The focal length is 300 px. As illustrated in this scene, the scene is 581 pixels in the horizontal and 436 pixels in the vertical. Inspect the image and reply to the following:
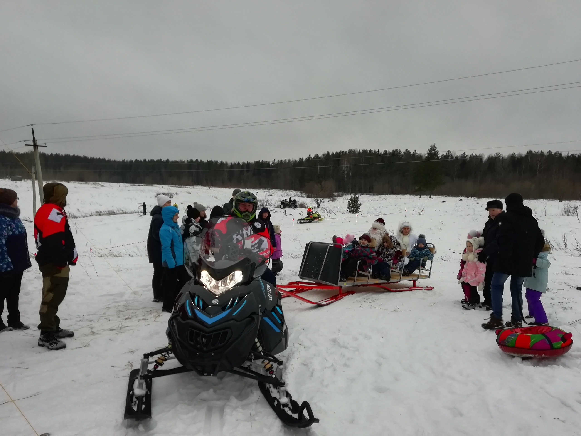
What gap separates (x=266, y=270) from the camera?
3924mm

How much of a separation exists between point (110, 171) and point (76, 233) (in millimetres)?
48957

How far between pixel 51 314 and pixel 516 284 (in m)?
5.85

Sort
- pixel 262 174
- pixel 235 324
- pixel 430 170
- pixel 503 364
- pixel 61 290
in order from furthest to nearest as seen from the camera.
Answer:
pixel 262 174 → pixel 430 170 → pixel 61 290 → pixel 503 364 → pixel 235 324

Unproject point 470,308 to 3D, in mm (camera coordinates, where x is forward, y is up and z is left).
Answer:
(4738, -1412, -2798)

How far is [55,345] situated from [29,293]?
291 centimetres

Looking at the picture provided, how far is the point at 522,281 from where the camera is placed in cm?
401

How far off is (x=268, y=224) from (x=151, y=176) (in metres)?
64.4

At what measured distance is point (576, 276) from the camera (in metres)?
6.54

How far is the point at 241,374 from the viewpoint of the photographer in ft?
8.32

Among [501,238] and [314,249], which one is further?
[314,249]

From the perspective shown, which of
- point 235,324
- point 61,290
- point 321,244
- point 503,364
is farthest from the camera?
point 321,244

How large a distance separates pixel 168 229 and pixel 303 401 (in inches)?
132

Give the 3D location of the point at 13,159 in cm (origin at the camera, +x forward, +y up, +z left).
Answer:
(5762, 1103, 5243)

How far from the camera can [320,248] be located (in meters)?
5.93

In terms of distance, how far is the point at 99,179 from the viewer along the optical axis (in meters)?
61.3

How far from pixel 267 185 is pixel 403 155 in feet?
92.9

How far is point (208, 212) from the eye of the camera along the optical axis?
1142 inches

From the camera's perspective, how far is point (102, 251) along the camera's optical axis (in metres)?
11.8

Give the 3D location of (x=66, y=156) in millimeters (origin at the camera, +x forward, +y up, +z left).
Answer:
(77625, 15607, 57130)

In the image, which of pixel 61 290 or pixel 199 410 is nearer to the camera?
pixel 199 410

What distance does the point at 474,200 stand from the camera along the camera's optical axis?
31.4 m

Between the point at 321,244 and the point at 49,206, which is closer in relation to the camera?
the point at 49,206
